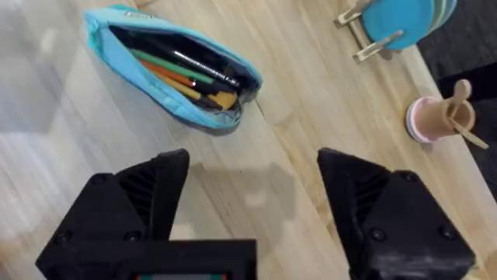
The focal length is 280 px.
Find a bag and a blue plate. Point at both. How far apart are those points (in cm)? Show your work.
Bag: at (116, 20), depth: about 32.9 cm
Blue plate: at (390, 15), depth: about 43.4 cm
Difference across the image: about 37.3 cm
Depth difference = 43.4 - 32.9 = 10.5 cm
Distance = sqrt(difference across the image^2 + depth difference^2) = sqrt(37.3^2 + 10.5^2) = 38.7 cm
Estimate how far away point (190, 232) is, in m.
0.410
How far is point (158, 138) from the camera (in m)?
0.409
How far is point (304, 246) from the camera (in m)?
0.445
